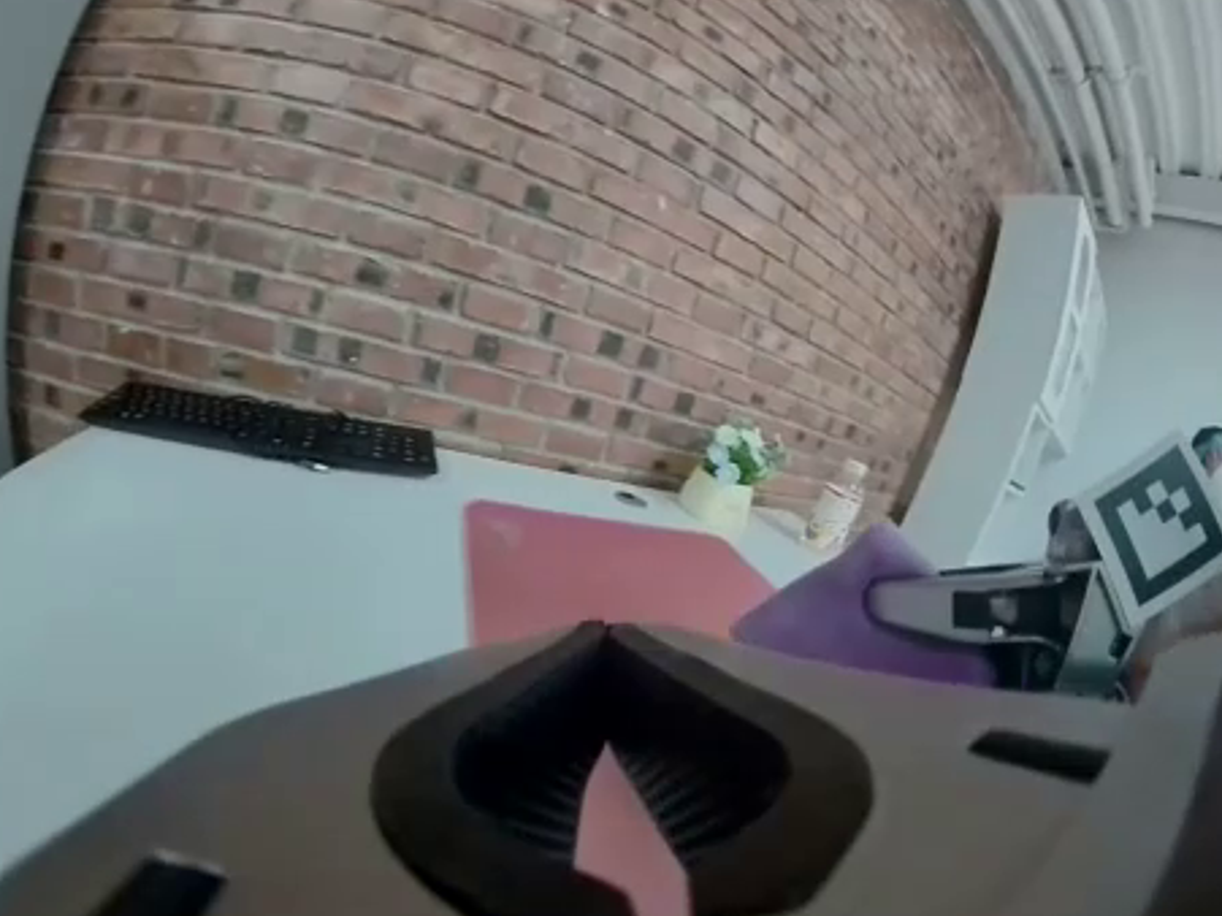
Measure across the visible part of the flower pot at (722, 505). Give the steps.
True size ≈ 12.5 cm
Edges: (681, 488), (747, 514)
Size in pixels = √((747 - 681)² + (514 - 488)²) = 71 px
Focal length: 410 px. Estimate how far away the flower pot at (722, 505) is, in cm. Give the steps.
Distance from the camera = focal length × true size / size in pixels = 410 × 12.5 / 71 = 72.2 cm
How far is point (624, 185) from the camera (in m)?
0.591
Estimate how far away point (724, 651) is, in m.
0.088
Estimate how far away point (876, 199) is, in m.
0.786
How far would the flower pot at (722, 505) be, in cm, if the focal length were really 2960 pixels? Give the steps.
Distance from the camera = focal length × true size / size in pixels = 2960 × 12.5 / 71 = 521.1 cm
